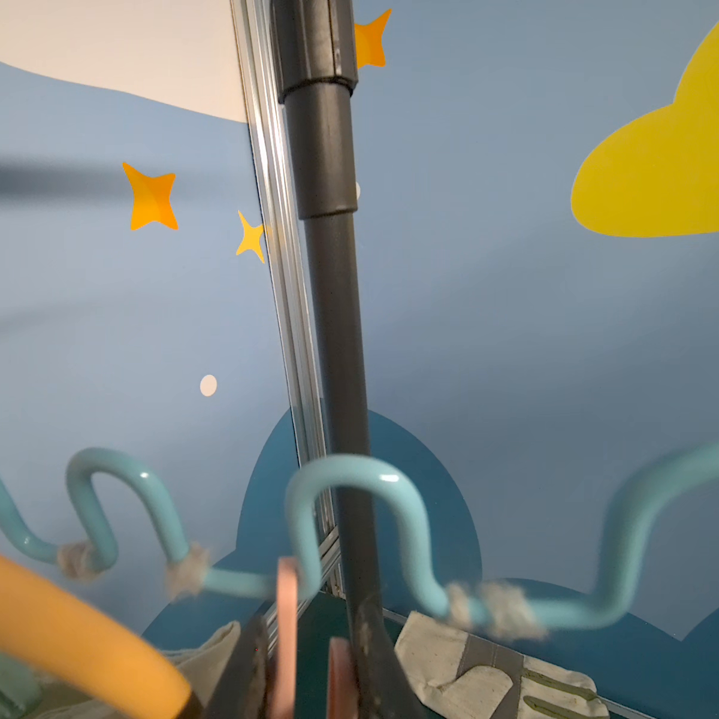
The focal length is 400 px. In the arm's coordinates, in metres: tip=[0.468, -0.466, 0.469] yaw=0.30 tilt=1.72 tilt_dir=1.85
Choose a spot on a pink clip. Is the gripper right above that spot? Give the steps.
Pink clip: at (287, 598)
Going straight down, the gripper lands at: (308, 618)
Gap right in the picture: about -0.003 m
Gap up in the picture: about -0.004 m
Picture right, in the arm's axes = (cos(yaw), sin(yaw)) = (cos(0.30), sin(0.30)) = (0.955, 0.296)
Picture up, in the arm's axes = (-sin(yaw), cos(yaw)) = (-0.296, 0.955)
Move = gap right * picture right + gap up * picture up = -0.003 * (0.955, 0.296) + (-0.004) * (-0.296, 0.955) = (-0.002, -0.005) m
Goal = tip + move = (0.468, -0.466) + (-0.002, -0.005) = (0.466, -0.471) m
Length of the move = sqrt((-0.002)^2 + (-0.005)^2) = 0.005 m
Lined up (within 0.02 m)? 0.005 < 0.02, so yes
